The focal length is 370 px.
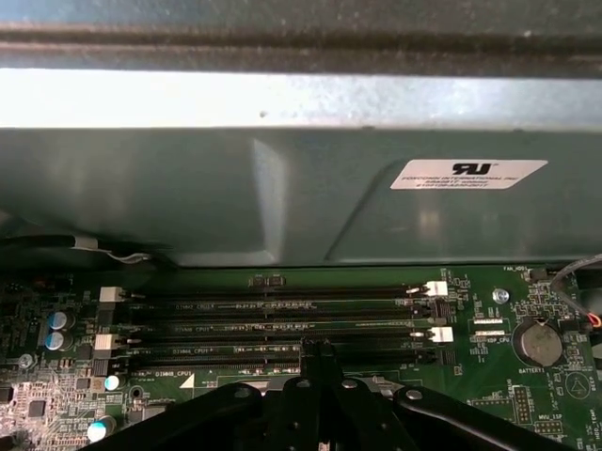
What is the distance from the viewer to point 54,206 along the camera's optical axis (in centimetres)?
11.3

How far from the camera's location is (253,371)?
17.6 centimetres

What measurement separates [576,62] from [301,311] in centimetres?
15.4

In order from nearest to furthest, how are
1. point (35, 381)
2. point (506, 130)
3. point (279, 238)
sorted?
point (506, 130)
point (279, 238)
point (35, 381)

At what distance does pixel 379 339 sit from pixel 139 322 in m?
0.12

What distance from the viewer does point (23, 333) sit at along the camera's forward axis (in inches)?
6.93

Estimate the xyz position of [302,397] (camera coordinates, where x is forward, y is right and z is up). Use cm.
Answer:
(10.2, 0.1, -4.6)

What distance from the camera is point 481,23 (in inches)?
1.74

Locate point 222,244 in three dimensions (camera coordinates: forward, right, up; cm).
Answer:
(16.5, -3.4, -0.5)

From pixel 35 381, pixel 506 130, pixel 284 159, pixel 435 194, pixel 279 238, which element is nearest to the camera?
pixel 506 130

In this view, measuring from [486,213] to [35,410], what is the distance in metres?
0.20

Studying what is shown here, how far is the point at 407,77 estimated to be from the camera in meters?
0.04

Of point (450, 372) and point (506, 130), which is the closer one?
point (506, 130)

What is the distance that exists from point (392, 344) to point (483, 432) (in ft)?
0.33

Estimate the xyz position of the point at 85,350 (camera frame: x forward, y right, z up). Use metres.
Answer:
(0.175, -0.102, -0.056)

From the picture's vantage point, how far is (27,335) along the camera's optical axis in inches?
6.93

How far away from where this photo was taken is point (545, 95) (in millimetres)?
45

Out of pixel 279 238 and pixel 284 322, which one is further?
pixel 284 322

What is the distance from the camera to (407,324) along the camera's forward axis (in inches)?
7.23

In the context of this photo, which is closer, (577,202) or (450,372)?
(577,202)

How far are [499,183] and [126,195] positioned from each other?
3.96 inches

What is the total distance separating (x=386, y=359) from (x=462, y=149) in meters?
0.13

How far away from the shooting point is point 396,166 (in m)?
0.08
